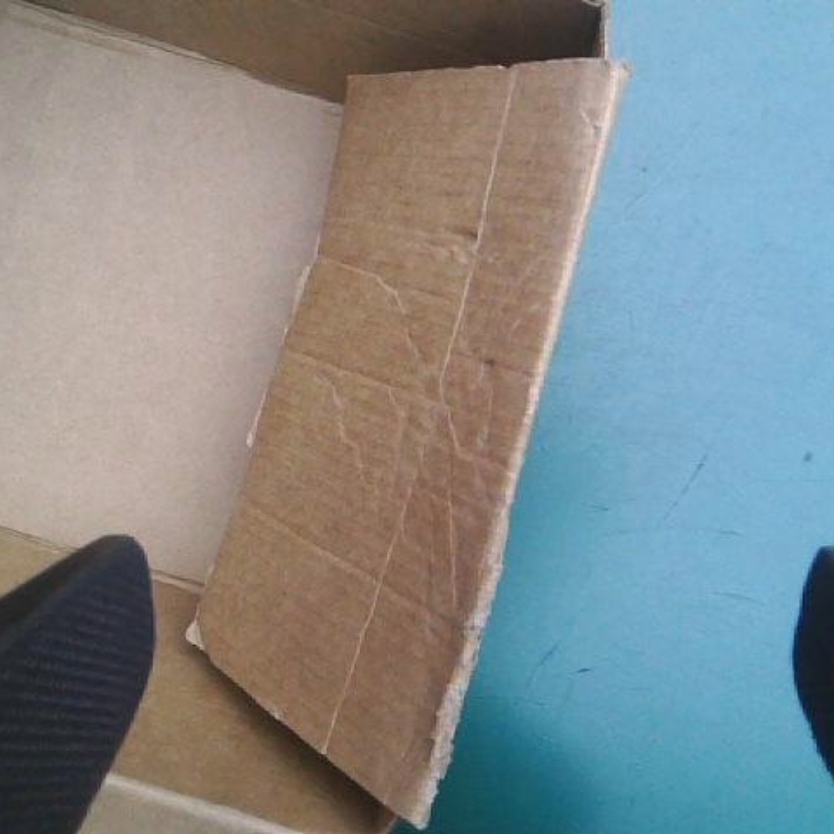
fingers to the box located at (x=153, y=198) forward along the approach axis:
7.3 inches
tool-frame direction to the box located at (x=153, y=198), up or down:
up
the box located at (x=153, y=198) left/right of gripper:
left
